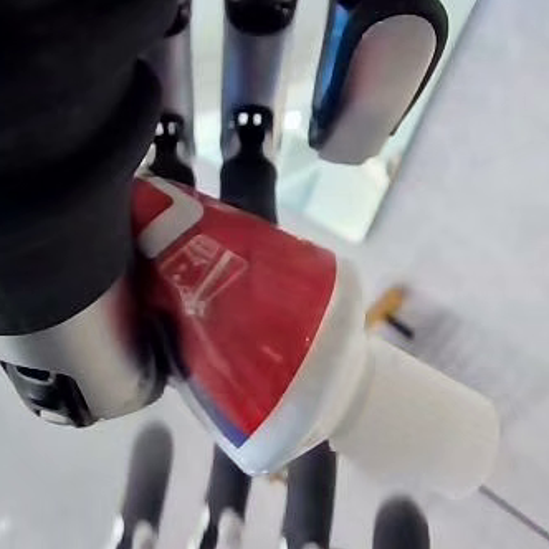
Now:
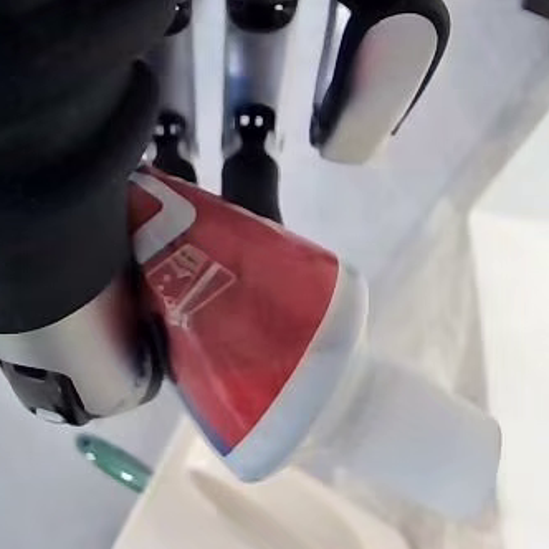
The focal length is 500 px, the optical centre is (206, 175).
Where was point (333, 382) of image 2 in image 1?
moved
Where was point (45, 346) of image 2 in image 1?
on the gripper
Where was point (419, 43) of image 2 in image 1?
on the gripper
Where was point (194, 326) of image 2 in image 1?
moved
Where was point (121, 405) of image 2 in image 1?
on the gripper
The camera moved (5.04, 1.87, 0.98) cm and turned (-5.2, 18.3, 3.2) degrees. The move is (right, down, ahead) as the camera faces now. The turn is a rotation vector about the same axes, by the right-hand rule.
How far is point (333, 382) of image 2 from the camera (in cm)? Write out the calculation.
Match in image 1: it moved, so can't triangulate
Depth by eye ≈ 7.5 cm
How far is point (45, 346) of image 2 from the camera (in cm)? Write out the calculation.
Match in image 1: it moves with the camera, so can't triangulate
Depth by eye ≈ 7.8 cm
